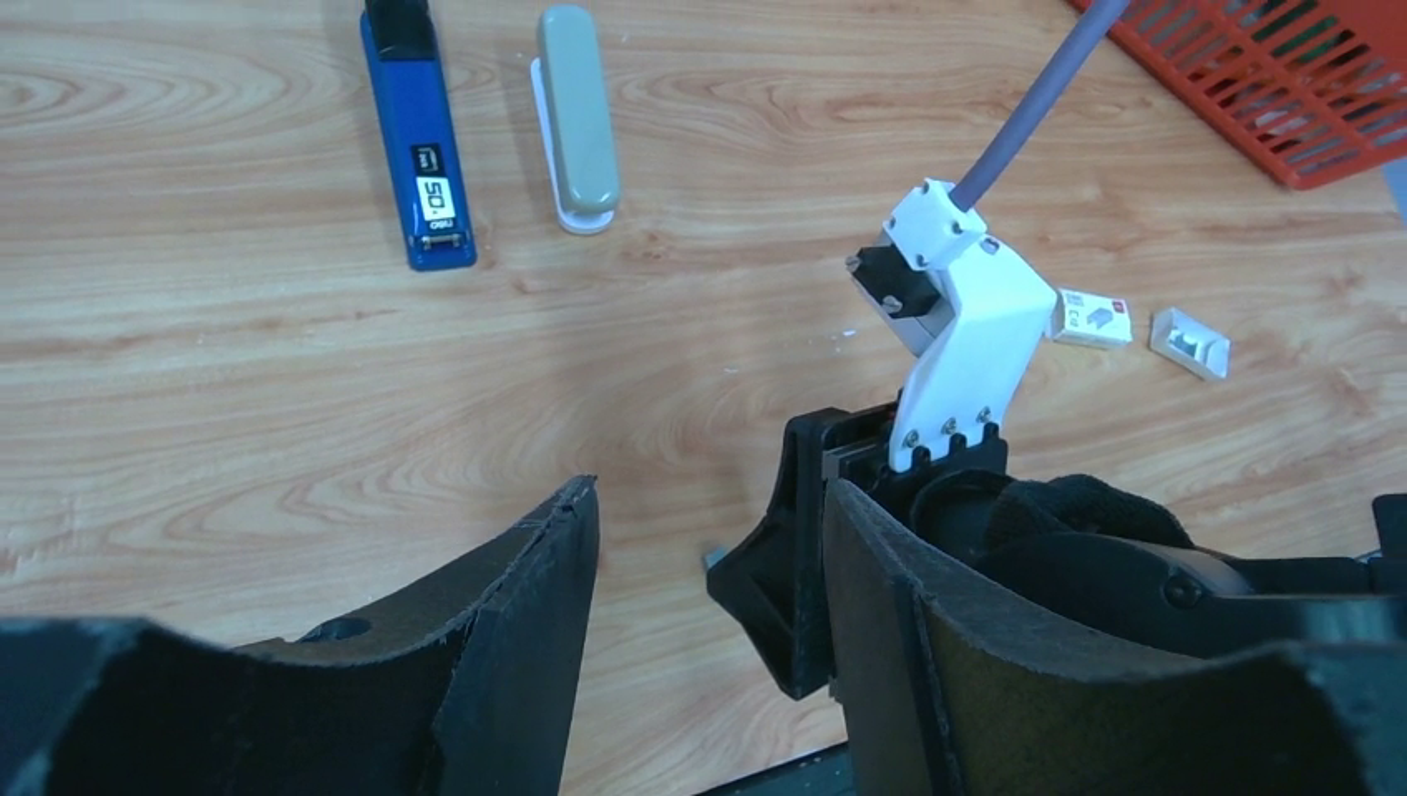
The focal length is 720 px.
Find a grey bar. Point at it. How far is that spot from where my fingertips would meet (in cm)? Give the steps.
Where the fingertips would meet: at (709, 488), depth ≈ 14.9 cm
Grey bar: at (578, 113), depth ≈ 35.0 cm
Ahead = object depth - fingertip depth = 35.0 - 14.9 = 20.1 cm
Right of the fingertips ≈ -6.6 cm
Down from the fingertips ≈ -16.0 cm
Total distance = sqrt(ahead^2 + right^2 + down^2) = sqrt(20.1^2 + (-6.6)^2 + (-16.0)^2) = 26.5 cm
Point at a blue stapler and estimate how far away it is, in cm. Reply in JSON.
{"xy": [418, 143], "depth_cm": 32.4}
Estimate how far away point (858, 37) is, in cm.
48.1
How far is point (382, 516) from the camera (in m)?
0.320
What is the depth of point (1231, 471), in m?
0.489
